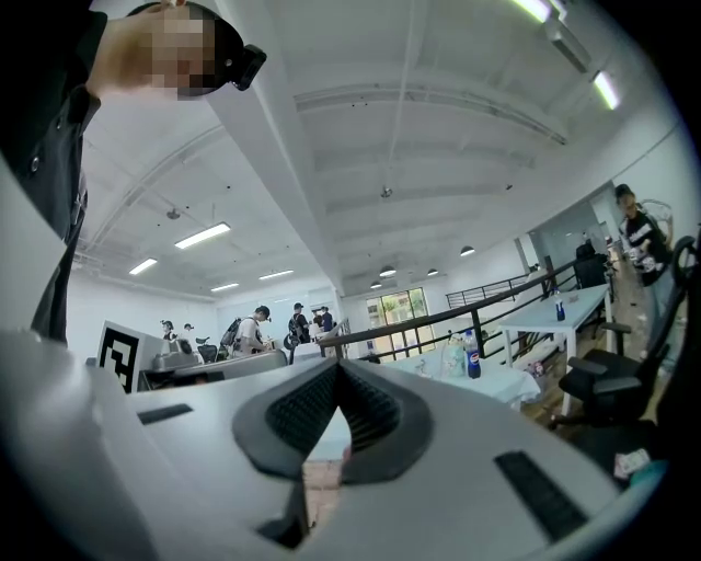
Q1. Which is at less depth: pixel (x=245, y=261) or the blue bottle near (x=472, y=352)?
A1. The blue bottle near (x=472, y=352).

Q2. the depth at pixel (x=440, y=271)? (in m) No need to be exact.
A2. 7.38 m.

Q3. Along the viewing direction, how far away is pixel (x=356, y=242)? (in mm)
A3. 5792 mm.

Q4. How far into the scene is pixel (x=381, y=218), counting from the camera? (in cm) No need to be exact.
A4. 462 cm.

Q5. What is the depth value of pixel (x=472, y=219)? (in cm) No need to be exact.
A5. 545 cm.

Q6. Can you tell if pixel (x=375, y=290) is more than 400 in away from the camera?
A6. No.

